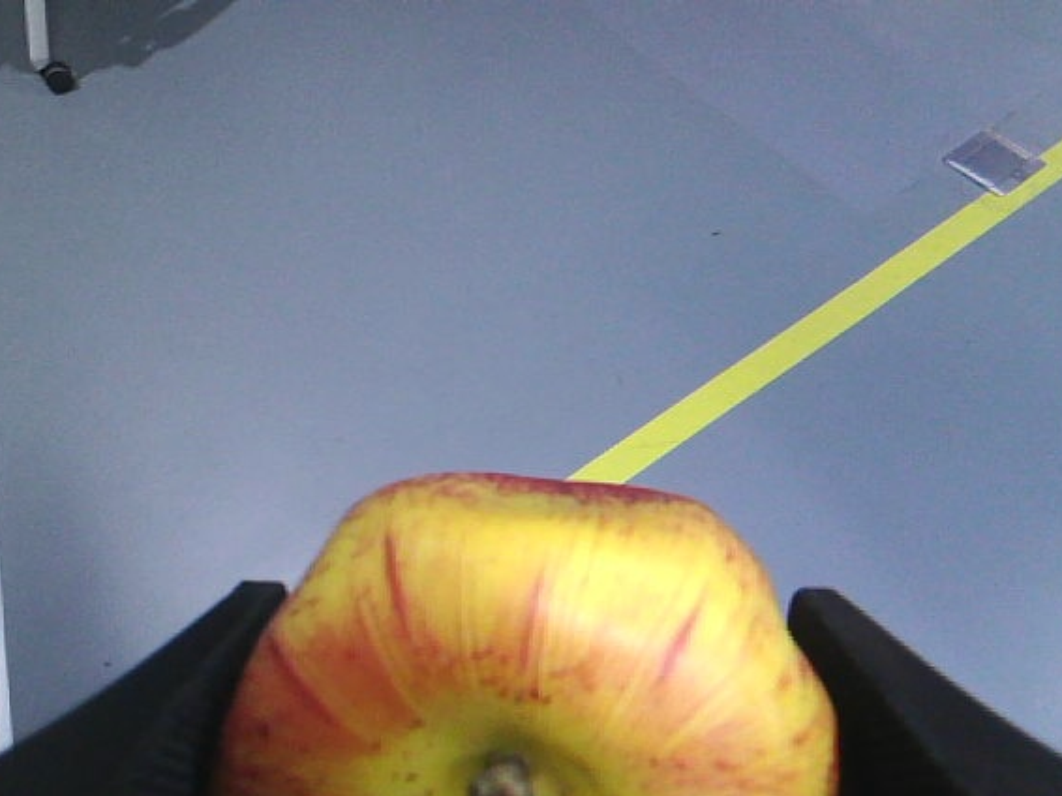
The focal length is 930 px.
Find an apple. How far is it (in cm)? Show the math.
Pixel: (530, 689)
Endpoints: (237, 687), (822, 687)
Span in pixels = 822 - 237 = 585 px
Actual span: about 6.1 cm
Distance = focal length * actual span / span in pixels = 930 * 6.1 / 585 = 9.7 cm
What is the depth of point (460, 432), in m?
1.347
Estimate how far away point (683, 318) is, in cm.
143.1
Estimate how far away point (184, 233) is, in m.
1.599
